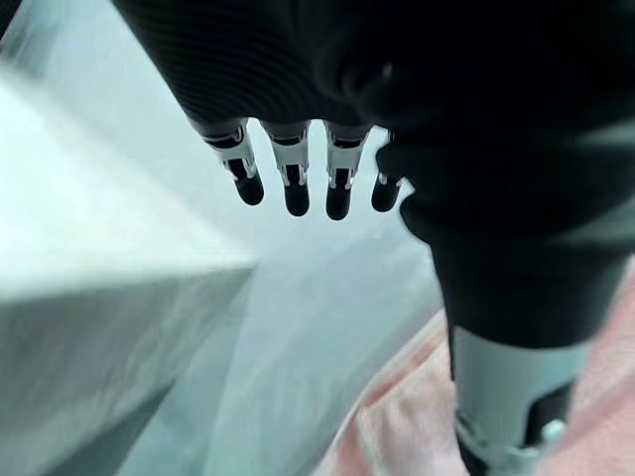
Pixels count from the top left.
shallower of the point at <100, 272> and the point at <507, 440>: The point at <507, 440>.
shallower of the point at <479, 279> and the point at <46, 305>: The point at <479, 279>.
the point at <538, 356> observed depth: 70 mm.
